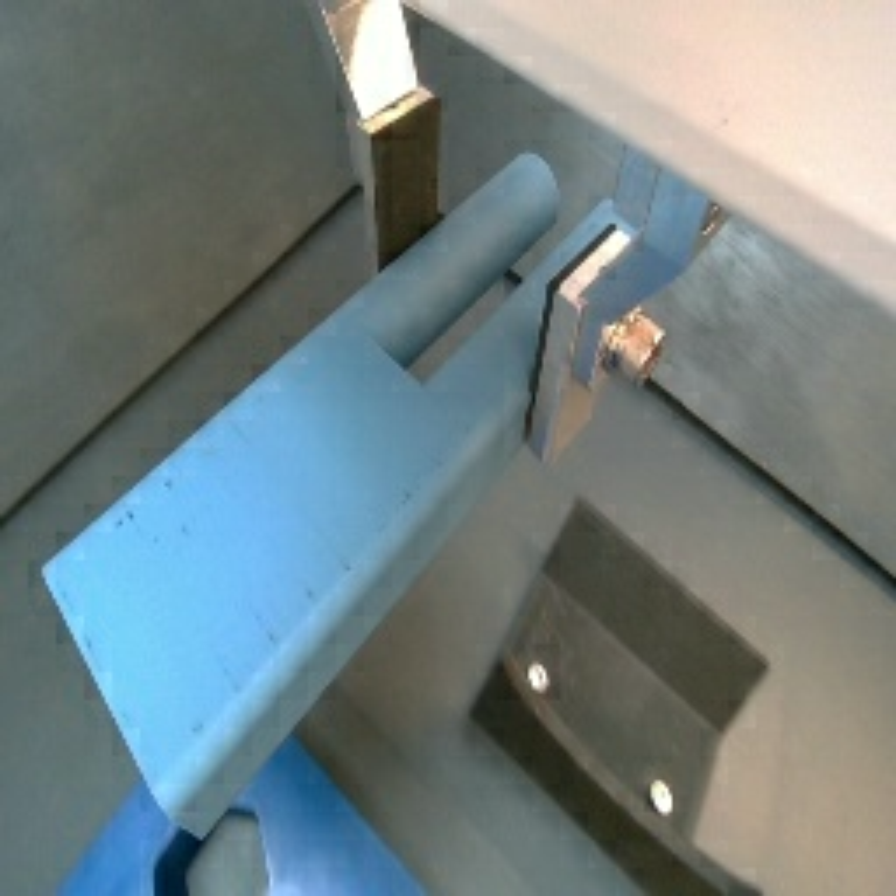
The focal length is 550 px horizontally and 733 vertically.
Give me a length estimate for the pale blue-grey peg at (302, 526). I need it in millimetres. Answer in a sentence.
The longest side of the pale blue-grey peg at (302, 526) is approximately 164 mm.
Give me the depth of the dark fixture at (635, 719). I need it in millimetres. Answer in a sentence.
The estimated depth of the dark fixture at (635, 719) from the camera is 297 mm.
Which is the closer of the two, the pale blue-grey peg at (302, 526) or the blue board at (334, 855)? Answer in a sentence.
Depth-wise, of the pale blue-grey peg at (302, 526) and the blue board at (334, 855), the nearer is the pale blue-grey peg.
